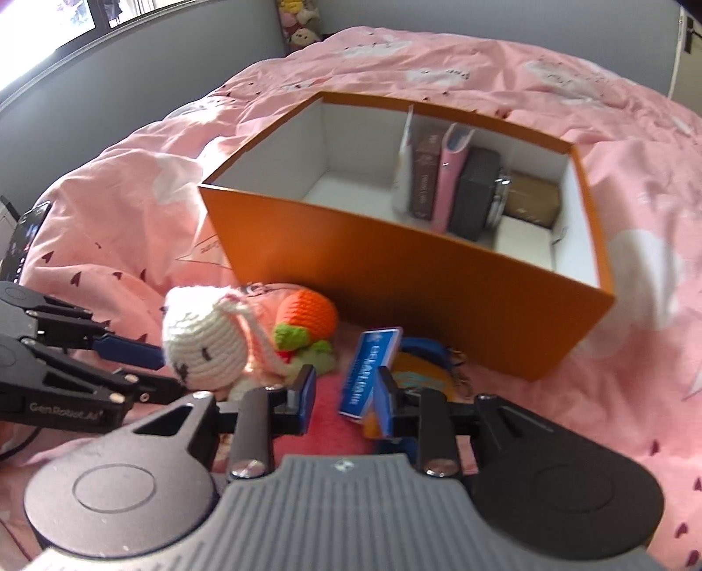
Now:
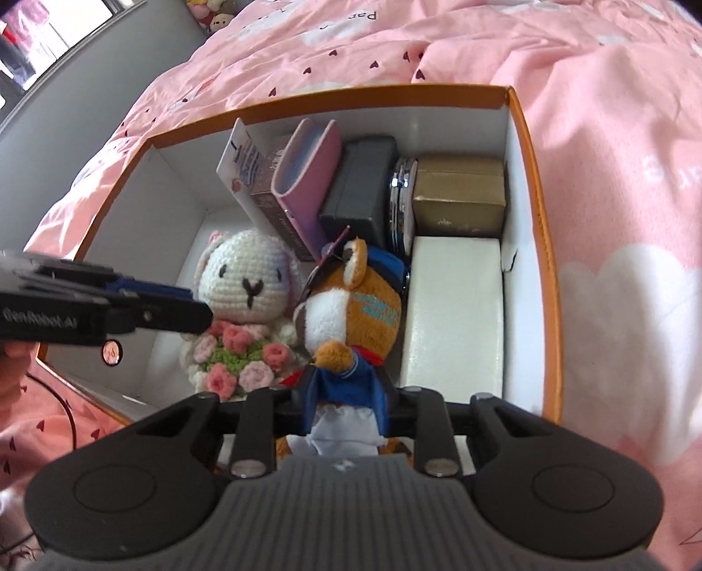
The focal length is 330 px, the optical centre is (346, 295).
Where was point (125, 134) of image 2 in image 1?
[228, 95]
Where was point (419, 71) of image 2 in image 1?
hidden
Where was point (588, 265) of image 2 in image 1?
[605, 238]
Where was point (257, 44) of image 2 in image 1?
[365, 65]
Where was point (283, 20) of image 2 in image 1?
[388, 54]
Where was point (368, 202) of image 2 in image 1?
[490, 181]
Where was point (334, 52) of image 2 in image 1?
[445, 92]
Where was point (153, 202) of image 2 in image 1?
[307, 138]
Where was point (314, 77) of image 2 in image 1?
hidden
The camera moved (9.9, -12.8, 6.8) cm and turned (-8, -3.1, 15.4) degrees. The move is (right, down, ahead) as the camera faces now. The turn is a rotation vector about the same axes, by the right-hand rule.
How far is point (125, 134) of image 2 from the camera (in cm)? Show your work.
Match in image 1: (228, 95)
Lens distortion: too large to triangulate
Depth ~ 52.5 cm
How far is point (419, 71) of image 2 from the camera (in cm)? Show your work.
Match in image 1: hidden, so can't triangulate
Depth ~ 27.7 cm
